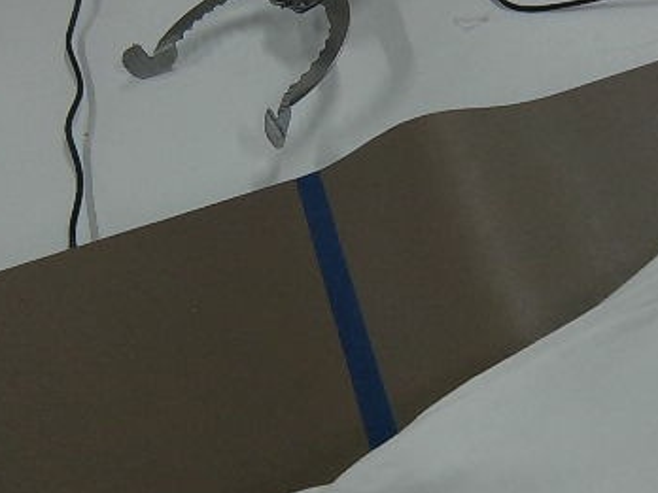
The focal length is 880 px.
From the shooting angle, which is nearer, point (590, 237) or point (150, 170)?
point (590, 237)

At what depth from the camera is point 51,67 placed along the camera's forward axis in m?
0.603

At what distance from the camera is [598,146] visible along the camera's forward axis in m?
0.333

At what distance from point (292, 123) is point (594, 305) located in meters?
0.272

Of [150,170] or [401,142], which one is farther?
[150,170]

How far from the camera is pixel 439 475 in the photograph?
0.273m

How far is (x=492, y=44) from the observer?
0.528 meters

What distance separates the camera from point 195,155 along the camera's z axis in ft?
1.728

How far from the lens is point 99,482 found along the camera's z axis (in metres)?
0.301

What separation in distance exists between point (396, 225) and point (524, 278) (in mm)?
54

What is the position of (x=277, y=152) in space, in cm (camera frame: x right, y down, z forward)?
(-3.0, -5.5, 51.4)

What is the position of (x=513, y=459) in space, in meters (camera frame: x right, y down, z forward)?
(0.058, 0.067, 0.270)

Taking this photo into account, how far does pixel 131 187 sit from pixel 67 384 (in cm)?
21.5

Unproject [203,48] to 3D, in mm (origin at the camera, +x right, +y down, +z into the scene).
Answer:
(-80, -128, 580)

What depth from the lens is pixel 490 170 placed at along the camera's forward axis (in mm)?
337

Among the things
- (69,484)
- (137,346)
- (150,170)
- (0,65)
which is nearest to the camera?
(69,484)

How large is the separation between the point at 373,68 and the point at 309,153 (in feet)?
0.241

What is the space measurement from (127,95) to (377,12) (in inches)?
6.56

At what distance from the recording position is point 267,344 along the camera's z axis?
1.039ft

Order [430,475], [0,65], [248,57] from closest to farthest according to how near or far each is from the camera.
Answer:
[430,475] → [248,57] → [0,65]

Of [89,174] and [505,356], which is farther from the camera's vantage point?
[89,174]

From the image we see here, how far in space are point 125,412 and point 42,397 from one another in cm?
3.4

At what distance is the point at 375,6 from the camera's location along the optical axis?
0.571m
